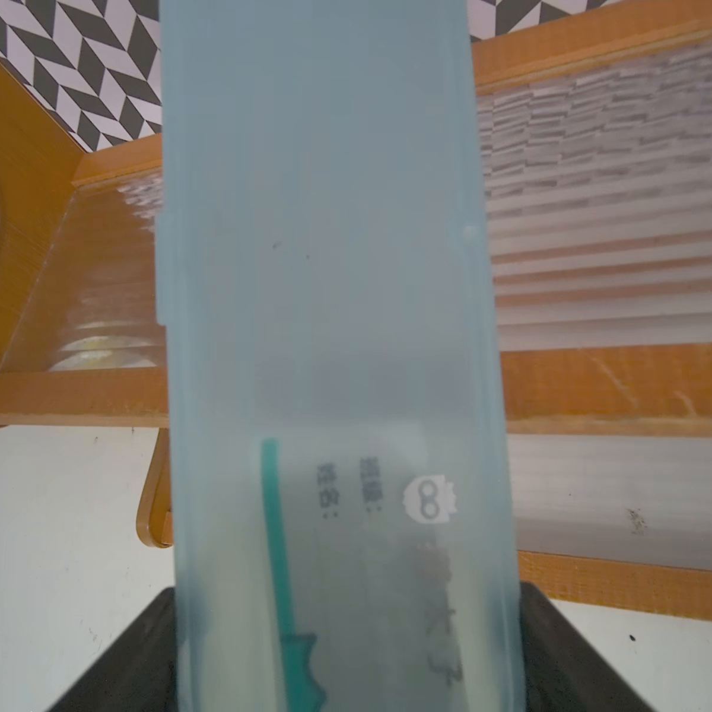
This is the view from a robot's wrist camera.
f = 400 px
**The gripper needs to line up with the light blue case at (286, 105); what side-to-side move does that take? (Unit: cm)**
1.1 cm left

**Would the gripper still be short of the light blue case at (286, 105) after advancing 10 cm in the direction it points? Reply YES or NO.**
NO

